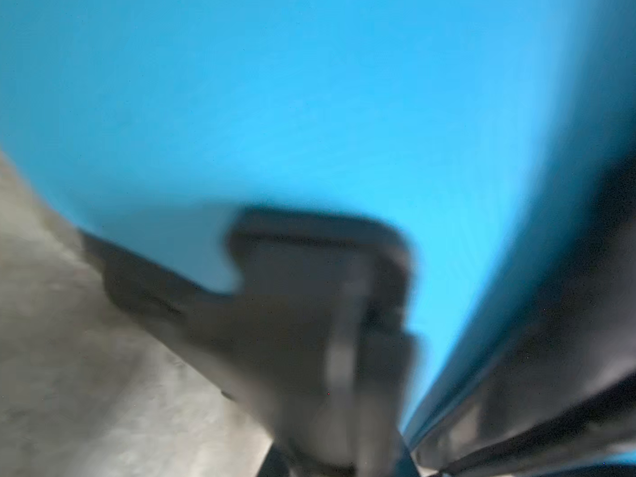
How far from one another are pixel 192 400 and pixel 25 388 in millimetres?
66

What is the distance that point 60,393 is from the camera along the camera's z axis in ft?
0.255

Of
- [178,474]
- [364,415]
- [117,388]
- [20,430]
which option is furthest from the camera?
[178,474]

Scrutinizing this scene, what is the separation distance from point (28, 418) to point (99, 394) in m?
0.017

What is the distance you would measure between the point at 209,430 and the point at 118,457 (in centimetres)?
5.0

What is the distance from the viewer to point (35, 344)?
0.238ft

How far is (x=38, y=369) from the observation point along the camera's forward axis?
0.073 meters

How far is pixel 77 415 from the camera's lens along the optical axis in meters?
0.082

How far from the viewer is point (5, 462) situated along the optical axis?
0.221ft

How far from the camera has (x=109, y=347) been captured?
90 millimetres

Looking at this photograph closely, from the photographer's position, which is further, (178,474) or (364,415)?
(178,474)

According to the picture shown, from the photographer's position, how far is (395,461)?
0.201 ft

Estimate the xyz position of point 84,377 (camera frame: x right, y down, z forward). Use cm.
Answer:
(-6.3, 3.5, 8.3)

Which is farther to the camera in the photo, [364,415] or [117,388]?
[117,388]

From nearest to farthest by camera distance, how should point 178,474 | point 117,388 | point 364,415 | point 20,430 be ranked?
point 364,415
point 20,430
point 117,388
point 178,474

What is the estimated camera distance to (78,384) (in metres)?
0.082

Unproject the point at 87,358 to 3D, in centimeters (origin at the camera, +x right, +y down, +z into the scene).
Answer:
(-6.3, 3.1, 8.4)

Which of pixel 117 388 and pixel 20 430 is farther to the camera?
pixel 117 388

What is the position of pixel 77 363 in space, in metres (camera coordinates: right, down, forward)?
(-0.063, 0.031, 0.082)

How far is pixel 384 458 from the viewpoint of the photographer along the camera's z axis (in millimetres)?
56

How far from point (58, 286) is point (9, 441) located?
3.2 cm

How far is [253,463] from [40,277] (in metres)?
0.164
